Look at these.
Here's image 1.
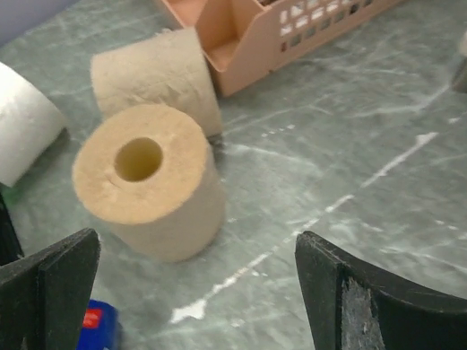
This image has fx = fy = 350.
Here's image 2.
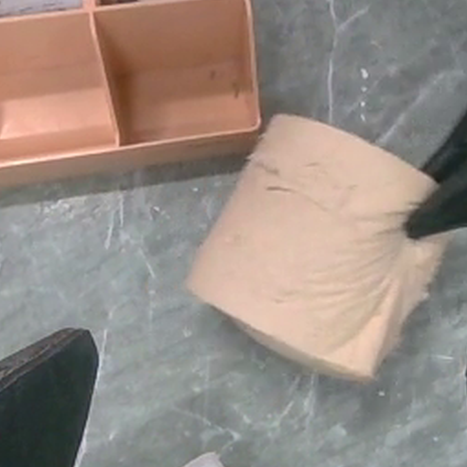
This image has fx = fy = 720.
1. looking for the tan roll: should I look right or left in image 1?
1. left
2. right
1.
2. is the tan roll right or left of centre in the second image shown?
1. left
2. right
2.
